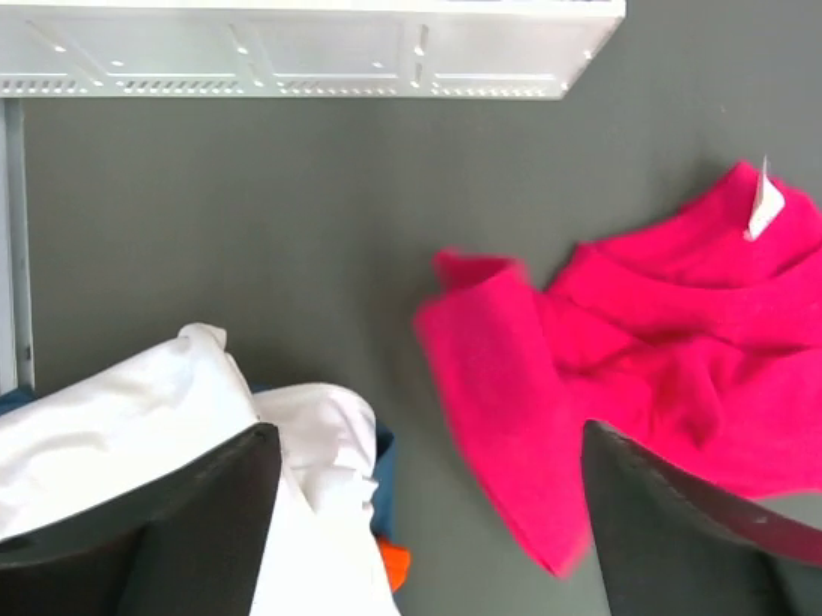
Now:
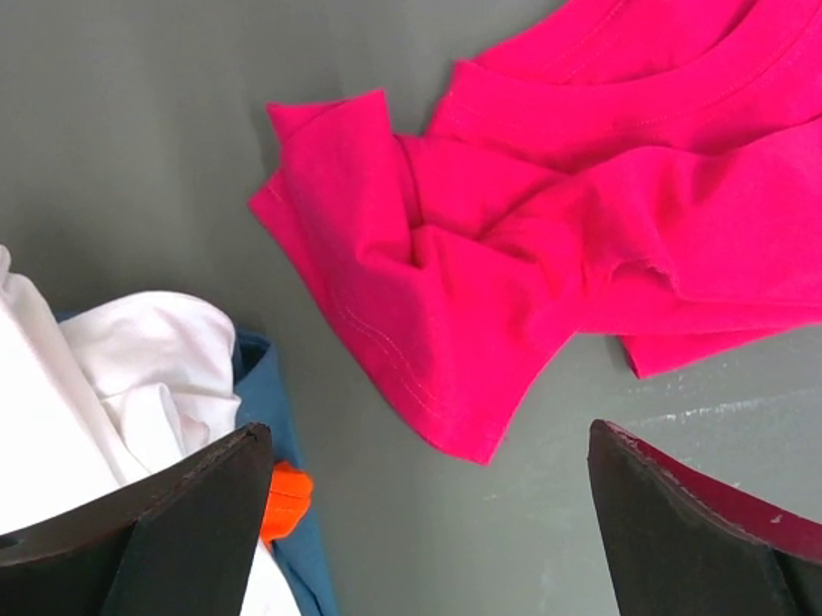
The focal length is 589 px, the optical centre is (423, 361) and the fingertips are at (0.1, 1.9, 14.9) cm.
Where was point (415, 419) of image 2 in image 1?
[510, 519]
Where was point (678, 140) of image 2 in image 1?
[737, 339]
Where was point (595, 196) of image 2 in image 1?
[676, 365]
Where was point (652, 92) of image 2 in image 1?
[723, 300]
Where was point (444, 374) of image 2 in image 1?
[540, 483]
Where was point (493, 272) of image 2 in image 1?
[586, 407]
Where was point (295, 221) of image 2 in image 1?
[446, 341]
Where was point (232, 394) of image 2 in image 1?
[373, 477]
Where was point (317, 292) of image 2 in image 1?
[451, 400]
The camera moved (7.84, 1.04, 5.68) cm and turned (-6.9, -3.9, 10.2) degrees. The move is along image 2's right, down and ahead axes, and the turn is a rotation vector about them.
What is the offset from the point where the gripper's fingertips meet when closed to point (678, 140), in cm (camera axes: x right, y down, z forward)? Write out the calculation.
Same point in image 1: (737, 339)
Lens distortion: small
With the camera's turn undone = (737, 339) rotated by (6.9, 3.9, -10.2) degrees = (781, 203)
Disparity in x = 781 − 678 = 103 px
Pixels from centre = 781 − 423 = 358 px
Depth = (focal length × move right − pixels from centre × move ahead) / disparity = (589 × 7.84 − 358 × 5.68) / 103 = (4617.76 − 2033.44) / 103 = 2584.32 / 103 = 25.1 cm
Right of the camera ≈ 11.0 cm
Down from the camera ≈ -9.5 cm
Offset = (right, down, depth) − fingertips = (11.0, -9.5, 25.1) − (0.1, 1.9, 14.9) = (10.9, -11.4, 10.2) cm
Between the fingers? no
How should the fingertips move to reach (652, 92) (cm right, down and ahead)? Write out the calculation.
Same point in image 1: (723, 300)
Lens distortion: small
With the camera's turn undone = (723, 300) rotated by (6.9, 3.9, -10.2) degrees = (761, 164)
Disparity in x = 761 − 652 = 109 px
Pixels from centre = 761 − 423 = 338 px
Depth = (focal length × move right − pixels from centre × move ahead) / disparity = (589 × 7.84 − 338 × 5.68) / 109 = (4617.76 − 1919.84) / 109 = 2697.92 / 109 = 24.8 cm
Right of the camera ≈ 9.8 cm
Down from the camera ≈ -11.5 cm
Offset = (right, down, depth) − fingertips = (9.8, -11.5, 24.8) − (0.1, 1.9, 14.9) = (9.7, -13.4, 9.9) cm
Between the fingers? no
